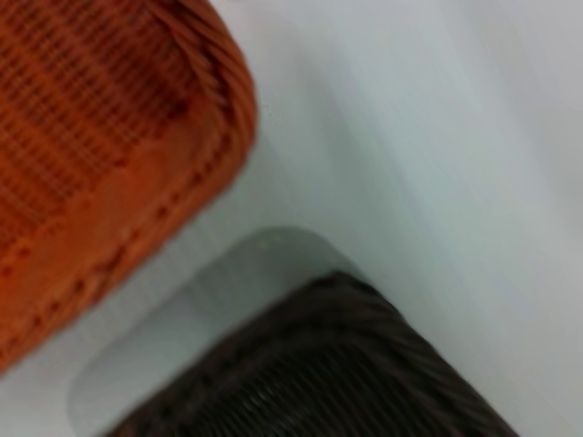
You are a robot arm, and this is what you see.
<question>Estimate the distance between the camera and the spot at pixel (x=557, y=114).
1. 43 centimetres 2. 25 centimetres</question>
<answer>2. 25 centimetres</answer>
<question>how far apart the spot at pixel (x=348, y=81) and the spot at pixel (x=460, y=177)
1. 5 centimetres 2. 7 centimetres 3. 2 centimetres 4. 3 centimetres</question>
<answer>2. 7 centimetres</answer>
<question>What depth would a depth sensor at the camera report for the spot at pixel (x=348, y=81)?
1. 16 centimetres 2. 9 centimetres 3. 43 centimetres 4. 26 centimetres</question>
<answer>4. 26 centimetres</answer>
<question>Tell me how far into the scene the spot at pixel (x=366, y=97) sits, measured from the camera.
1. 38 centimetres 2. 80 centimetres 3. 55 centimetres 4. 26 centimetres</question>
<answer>4. 26 centimetres</answer>
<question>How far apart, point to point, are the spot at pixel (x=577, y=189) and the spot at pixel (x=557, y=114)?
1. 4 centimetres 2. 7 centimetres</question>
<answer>1. 4 centimetres</answer>
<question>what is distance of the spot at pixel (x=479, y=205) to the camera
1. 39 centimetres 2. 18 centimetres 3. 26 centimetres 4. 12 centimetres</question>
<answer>3. 26 centimetres</answer>
